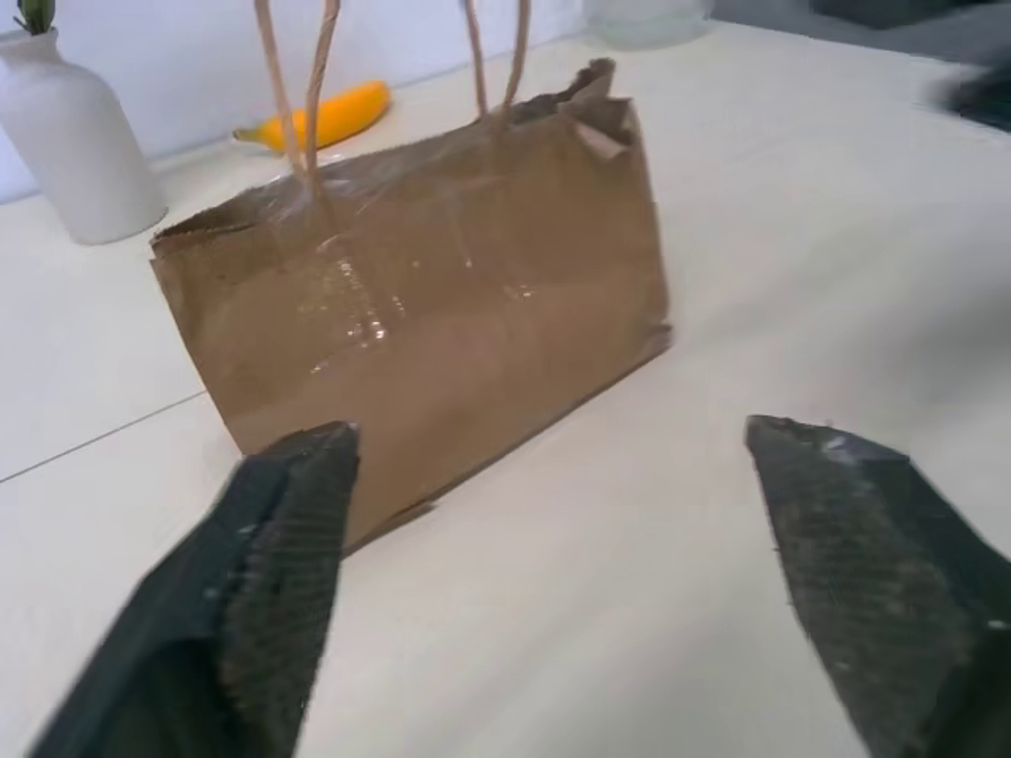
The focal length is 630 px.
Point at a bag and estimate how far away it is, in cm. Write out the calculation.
Location: (444, 291)
Opposite edges: (188, 349), (610, 81)
Size in the image = sqrt((610 - 188)**2 + (349 - 81)**2) = 500 px
Real size ~ 21.0 cm
Distance = focal length * real size / size in the image = 630 * 21.0 / 500 = 26.5 cm
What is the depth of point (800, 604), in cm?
8.6
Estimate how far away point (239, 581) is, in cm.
6.1
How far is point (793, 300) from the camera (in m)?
0.353
